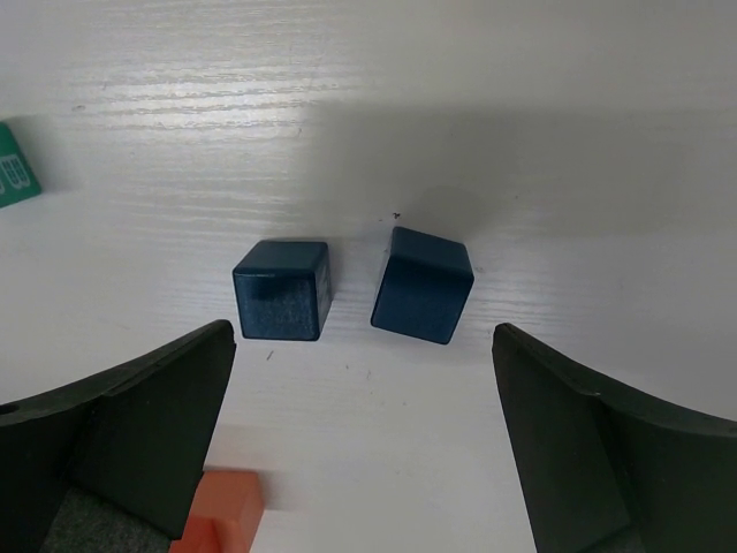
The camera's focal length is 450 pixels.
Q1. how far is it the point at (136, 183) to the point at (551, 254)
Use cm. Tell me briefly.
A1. 16.6 centimeters or so.

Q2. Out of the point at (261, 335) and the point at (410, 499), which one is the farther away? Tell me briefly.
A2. The point at (410, 499), by depth.

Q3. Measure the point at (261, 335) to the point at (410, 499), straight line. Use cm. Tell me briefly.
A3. Approximately 13.8 centimeters.

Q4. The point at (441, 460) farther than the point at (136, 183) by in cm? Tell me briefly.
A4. 5.0 centimeters.

